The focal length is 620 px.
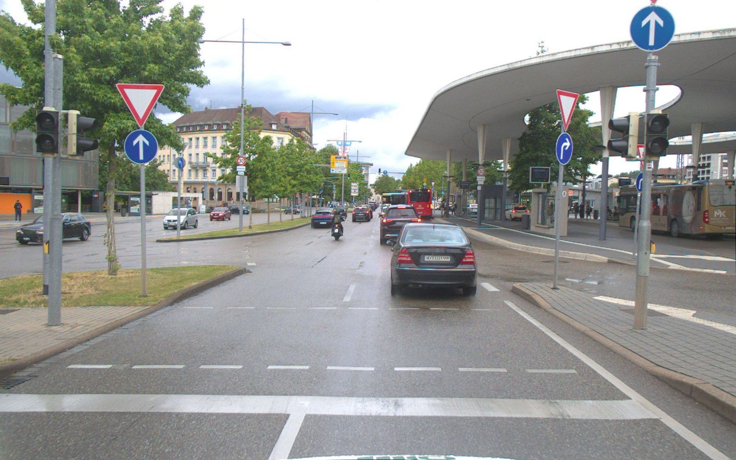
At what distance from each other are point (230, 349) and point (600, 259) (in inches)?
557

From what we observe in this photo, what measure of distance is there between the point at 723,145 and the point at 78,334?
6335cm

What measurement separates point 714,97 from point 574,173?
9.72m

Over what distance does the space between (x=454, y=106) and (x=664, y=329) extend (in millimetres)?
32749

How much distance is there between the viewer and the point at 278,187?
164ft

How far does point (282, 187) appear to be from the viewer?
5025 cm

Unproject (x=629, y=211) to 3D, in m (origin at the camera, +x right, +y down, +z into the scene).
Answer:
(17.27, -0.92, 41.80)

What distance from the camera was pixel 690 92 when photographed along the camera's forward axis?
111 feet

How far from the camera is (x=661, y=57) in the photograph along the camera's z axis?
8.37 m

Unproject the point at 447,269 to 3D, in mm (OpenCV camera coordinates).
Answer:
(1312, 740, 11047)

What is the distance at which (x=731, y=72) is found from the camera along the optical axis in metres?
26.5

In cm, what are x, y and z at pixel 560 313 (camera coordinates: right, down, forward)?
(290, 130, 962)

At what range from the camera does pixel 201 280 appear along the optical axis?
524 inches

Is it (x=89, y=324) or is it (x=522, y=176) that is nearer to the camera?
(x=89, y=324)

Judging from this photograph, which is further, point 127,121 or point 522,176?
point 522,176

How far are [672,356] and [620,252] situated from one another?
1461 cm

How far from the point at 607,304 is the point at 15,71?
11.8 metres

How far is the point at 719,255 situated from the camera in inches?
824

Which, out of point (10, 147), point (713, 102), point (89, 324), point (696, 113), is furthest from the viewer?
point (10, 147)

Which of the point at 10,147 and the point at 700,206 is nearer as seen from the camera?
the point at 700,206

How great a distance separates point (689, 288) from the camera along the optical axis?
12959mm

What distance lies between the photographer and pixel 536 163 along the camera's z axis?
1591 inches

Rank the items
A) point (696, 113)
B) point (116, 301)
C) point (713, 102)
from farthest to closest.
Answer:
1. point (696, 113)
2. point (713, 102)
3. point (116, 301)
